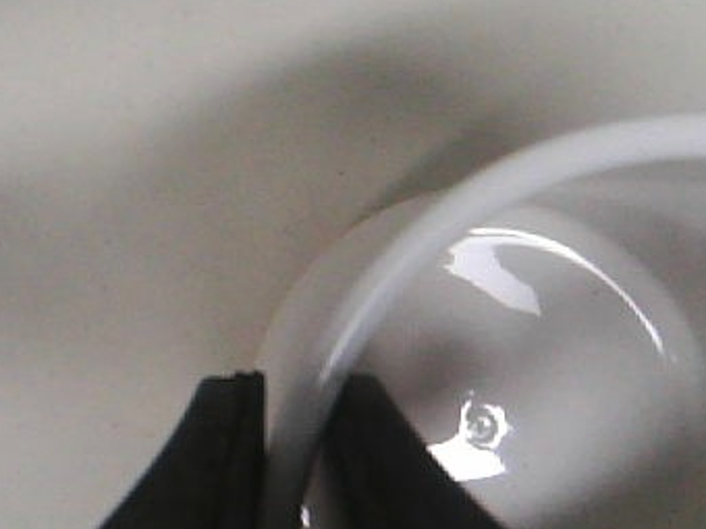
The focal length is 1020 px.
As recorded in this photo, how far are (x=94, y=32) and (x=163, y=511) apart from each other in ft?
0.37

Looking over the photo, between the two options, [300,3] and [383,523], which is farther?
[300,3]

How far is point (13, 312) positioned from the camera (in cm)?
17.4

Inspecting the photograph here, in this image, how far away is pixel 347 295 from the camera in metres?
0.11

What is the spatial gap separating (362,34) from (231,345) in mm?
62

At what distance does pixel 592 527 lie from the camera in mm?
181

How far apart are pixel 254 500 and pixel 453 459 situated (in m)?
0.08

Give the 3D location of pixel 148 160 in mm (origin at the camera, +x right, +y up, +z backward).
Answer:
(-36, 18, -179)

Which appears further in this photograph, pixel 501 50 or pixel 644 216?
pixel 501 50

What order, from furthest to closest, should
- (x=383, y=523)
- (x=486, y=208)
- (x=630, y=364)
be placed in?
(x=630, y=364), (x=486, y=208), (x=383, y=523)

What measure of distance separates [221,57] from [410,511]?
0.374 feet

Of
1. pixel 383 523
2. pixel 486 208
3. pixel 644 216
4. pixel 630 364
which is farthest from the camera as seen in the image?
pixel 630 364

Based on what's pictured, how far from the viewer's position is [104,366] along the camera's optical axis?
17.7 cm

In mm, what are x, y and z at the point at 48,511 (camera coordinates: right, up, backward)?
(-52, -42, -176)

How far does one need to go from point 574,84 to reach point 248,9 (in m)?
0.06

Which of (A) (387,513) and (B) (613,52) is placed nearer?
(A) (387,513)

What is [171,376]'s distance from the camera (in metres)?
0.18

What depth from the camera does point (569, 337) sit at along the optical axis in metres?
0.18

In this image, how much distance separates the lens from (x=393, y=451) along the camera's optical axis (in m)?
0.10

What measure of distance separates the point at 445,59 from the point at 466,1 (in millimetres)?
12

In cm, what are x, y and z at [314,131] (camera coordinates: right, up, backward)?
(-0.7, 2.4, -18.5)

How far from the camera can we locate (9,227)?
6.84 inches

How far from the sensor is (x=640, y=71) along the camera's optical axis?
7.83 inches
